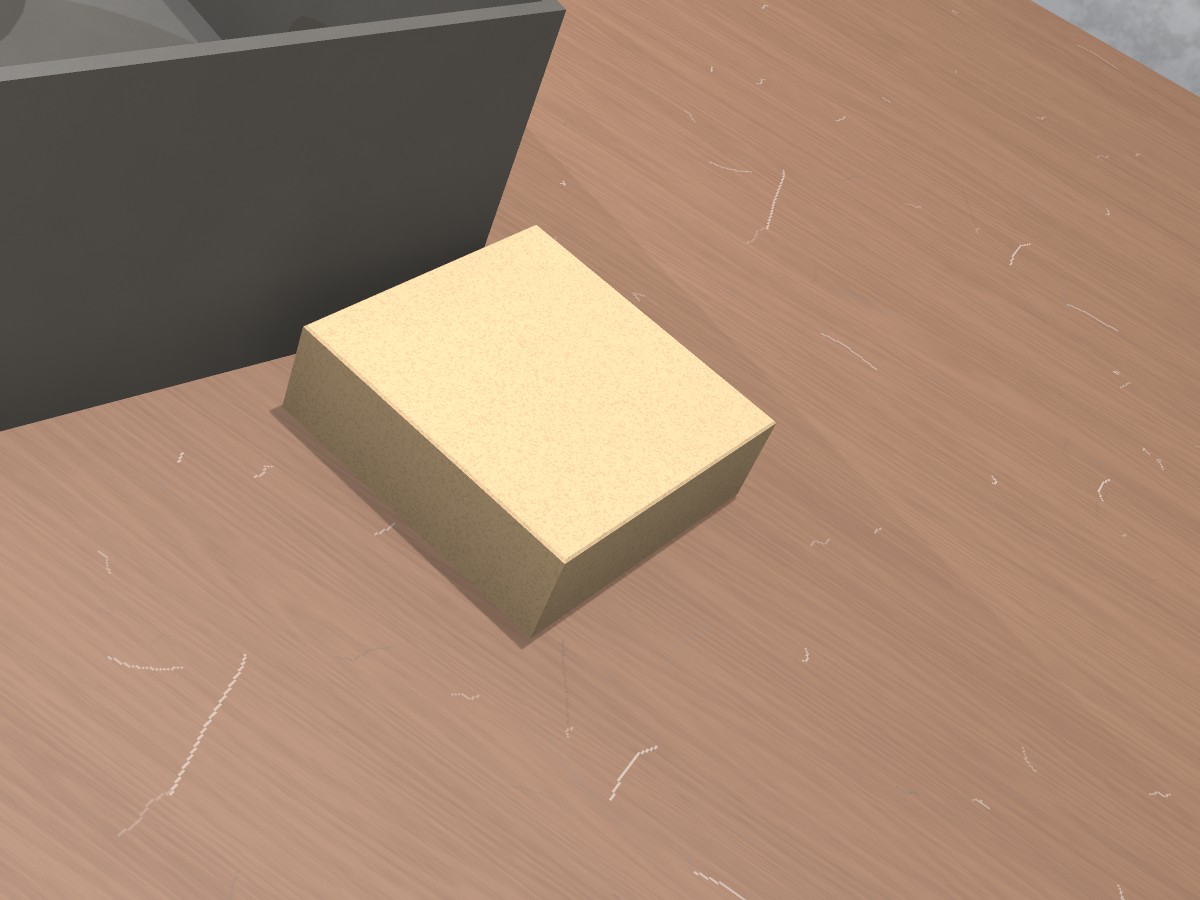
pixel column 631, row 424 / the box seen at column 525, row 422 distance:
0.03 meters
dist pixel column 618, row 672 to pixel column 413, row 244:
0.15 meters
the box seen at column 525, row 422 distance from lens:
0.48 meters
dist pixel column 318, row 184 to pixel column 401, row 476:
0.09 meters
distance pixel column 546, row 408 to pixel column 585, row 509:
0.04 meters
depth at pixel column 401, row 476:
0.48 meters
